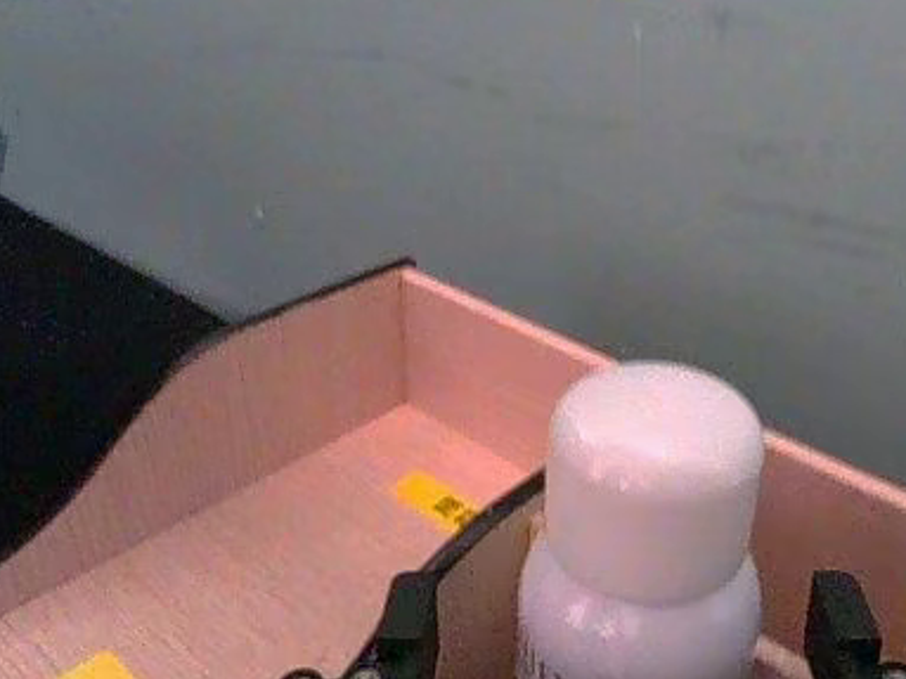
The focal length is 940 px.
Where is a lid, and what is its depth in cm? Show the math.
Location: (658, 448)
Edge pixels: (637, 599), (666, 364)
Span in pixels = √((666 - 637)² + (599 - 364)²) = 237 px
Real span ≈ 3.9 cm
Depth = focal length · real span / span in pixels = 940 · 3.9 / 237 = 15.5 cm
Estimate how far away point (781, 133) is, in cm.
30.4
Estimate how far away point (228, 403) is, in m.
0.28
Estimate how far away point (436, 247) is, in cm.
42.9
